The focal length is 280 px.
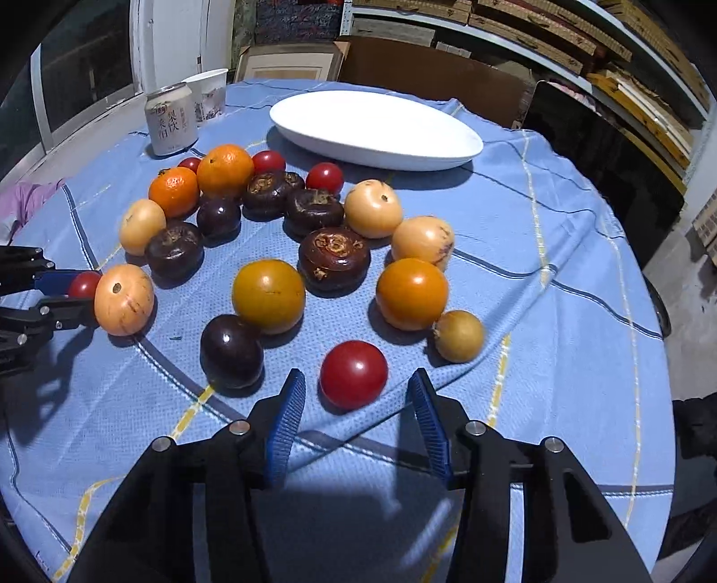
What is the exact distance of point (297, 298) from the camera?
0.125 m

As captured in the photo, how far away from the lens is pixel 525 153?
36.9 cm

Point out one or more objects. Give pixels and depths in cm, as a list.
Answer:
- dark plum (232,351): 10.2 cm

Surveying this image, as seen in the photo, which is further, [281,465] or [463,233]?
[463,233]

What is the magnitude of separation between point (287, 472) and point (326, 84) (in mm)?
686

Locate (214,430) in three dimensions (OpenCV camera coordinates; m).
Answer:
(-0.068, 0.058, 0.106)

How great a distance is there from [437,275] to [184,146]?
33.6cm

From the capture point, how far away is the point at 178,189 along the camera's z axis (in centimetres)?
16.1

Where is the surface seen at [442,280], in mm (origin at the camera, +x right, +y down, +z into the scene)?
(41, -13, 132)

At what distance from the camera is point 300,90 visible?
0.436 metres

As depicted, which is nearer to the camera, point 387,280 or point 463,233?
point 387,280

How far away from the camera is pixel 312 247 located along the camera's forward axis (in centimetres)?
15.1

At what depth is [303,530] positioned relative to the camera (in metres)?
0.087

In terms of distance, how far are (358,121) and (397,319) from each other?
1.039 ft

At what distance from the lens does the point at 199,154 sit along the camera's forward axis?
9.61 inches

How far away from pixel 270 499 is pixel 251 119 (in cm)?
43.2

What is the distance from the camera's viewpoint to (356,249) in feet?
0.501

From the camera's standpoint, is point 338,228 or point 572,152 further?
point 572,152
